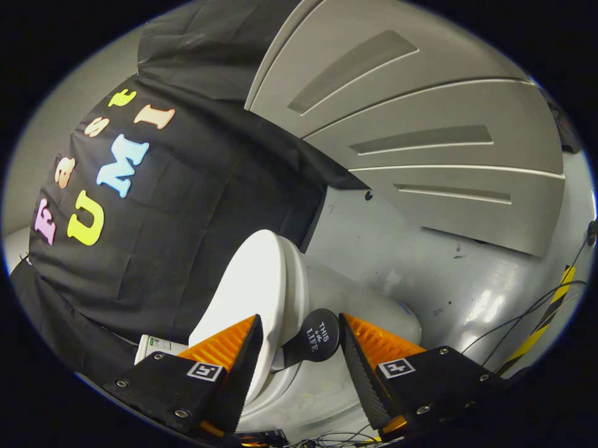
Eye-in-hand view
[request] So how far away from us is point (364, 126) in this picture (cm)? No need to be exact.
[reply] about 21 centimeters
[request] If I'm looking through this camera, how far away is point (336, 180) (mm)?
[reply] about 1015 millimeters
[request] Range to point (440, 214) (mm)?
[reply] about 334 millimeters
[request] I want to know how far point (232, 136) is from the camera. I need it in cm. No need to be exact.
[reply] about 99 centimeters
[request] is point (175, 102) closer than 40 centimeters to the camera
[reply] no
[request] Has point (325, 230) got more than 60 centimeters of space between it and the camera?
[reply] yes
